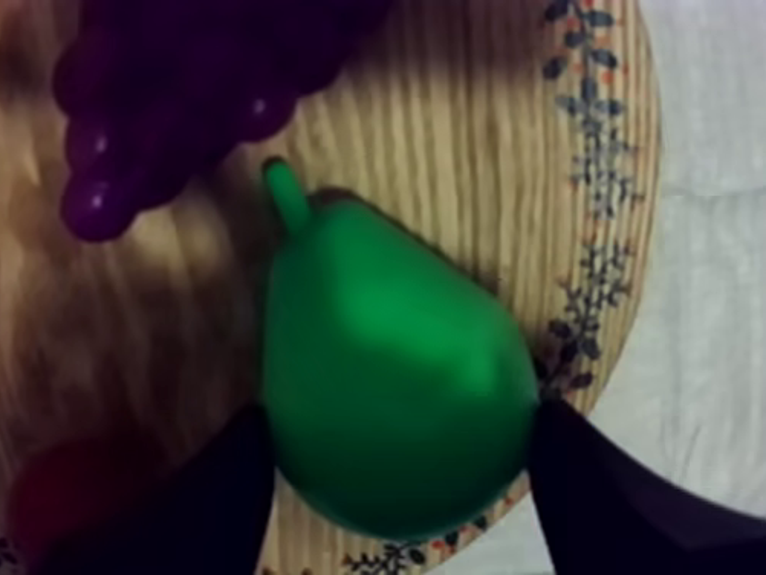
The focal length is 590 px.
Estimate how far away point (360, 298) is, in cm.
12.7
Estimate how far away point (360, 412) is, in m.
0.118
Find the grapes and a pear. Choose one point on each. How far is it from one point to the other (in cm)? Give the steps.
Grapes: pixel (188, 94), depth ~ 10.9 cm
Pear: pixel (387, 352), depth ~ 12.1 cm
Difference in the image plane ~ 6.6 cm
Depth difference = 12.1 - 10.9 = 1.2 cm
Total distance = sqrt(difference in the image plane**2 + depth difference**2) = sqrt(6.6**2 + 1.2**2) = 6.7 cm
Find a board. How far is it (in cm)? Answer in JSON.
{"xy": [603, 184], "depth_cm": 16.6}
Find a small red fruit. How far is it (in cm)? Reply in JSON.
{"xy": [74, 488], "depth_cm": 14.0}
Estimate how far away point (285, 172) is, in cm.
15.4
